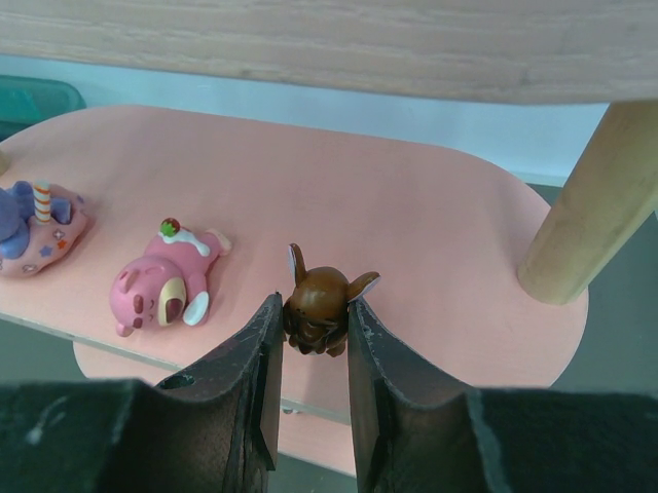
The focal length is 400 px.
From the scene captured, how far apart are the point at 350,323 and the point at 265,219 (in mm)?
120

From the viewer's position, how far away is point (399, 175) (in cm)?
25.0

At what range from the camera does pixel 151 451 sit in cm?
3.9

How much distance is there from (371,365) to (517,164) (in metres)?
0.518

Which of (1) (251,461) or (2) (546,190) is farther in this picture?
(2) (546,190)

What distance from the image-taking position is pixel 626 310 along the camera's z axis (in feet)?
1.294

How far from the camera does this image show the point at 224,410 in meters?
0.055

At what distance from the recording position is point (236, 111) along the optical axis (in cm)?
56.9

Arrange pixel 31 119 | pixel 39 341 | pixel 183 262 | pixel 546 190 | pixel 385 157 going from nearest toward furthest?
1. pixel 183 262
2. pixel 385 157
3. pixel 39 341
4. pixel 546 190
5. pixel 31 119

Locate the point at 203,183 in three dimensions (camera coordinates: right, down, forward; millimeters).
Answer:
(-80, -42, 254)

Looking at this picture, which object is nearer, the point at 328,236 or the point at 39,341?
the point at 328,236

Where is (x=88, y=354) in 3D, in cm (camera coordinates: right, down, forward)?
(-22.2, 9.7, 36.9)

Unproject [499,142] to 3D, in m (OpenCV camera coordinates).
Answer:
(0.216, -0.136, 0.507)

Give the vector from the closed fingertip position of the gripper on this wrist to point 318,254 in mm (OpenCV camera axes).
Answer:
(-2, -18, 68)

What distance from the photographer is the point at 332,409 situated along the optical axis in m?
0.170

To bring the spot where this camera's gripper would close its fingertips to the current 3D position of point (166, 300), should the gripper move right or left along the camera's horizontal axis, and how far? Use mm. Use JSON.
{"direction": "left", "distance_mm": 68}

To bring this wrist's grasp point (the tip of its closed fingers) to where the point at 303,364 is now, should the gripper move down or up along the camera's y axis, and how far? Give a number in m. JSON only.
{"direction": "down", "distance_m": 0.031}

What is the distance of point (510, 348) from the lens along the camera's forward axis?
18.0cm

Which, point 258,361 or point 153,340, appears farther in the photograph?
point 153,340

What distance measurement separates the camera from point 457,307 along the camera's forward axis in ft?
0.634

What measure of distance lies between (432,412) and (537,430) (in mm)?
12

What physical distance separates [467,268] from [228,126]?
0.626 ft

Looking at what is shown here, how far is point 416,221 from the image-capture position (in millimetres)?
227

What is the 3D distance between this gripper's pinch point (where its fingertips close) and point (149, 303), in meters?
0.078

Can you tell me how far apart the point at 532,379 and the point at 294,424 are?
0.209 metres

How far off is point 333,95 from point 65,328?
1.378 feet

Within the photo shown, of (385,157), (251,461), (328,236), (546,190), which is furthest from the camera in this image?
(546,190)
